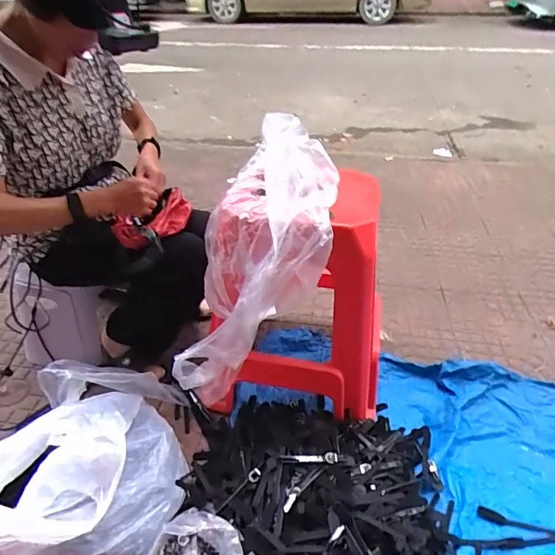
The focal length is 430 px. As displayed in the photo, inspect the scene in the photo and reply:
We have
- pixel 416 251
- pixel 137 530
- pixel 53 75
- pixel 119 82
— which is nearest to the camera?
pixel 137 530

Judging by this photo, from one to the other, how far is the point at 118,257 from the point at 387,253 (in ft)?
3.818

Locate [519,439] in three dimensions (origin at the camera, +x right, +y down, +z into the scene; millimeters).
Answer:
(556, 373, 1000)

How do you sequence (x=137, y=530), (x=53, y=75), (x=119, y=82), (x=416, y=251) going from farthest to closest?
1. (x=416, y=251)
2. (x=119, y=82)
3. (x=53, y=75)
4. (x=137, y=530)

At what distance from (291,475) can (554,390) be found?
2.428ft

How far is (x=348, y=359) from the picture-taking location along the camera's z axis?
950 millimetres

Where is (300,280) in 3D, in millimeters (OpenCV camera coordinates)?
(43, 6, 806)

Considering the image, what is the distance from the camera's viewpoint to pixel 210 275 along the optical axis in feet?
2.872

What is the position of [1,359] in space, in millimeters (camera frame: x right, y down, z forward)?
(-749, 221, 1179)

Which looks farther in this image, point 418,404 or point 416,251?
point 416,251

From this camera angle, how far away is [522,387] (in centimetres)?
109.2

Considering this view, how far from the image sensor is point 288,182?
817 millimetres

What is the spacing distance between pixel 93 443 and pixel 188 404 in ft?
1.038

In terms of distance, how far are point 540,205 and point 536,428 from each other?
1.377 m

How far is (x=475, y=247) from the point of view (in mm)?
1751

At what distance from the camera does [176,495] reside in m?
0.824

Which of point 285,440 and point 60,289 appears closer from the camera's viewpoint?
point 285,440

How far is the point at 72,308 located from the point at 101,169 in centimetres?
35.9

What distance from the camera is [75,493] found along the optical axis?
73.1 centimetres

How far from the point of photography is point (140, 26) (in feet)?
2.410

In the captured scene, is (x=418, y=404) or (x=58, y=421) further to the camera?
(x=418, y=404)

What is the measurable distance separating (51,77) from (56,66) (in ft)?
0.108

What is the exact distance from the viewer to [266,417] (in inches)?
38.72
